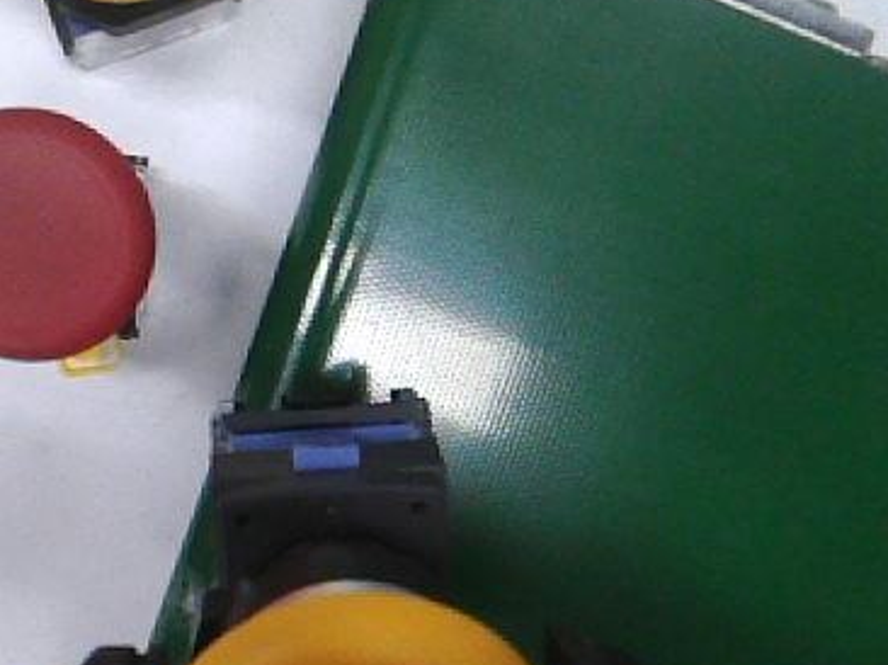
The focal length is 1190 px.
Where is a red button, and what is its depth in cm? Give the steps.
Pixel: (25, 217)
Opposite edges: (26, 110), (26, 357)
Size in pixels = 357 - 110 = 247 px
Actual size: about 3.7 cm
Depth = focal length * actual size / size in pixels = 1190 * 3.7 / 247 = 17.8 cm
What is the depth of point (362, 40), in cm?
19.6
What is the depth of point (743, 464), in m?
0.21
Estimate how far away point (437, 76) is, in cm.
19.0
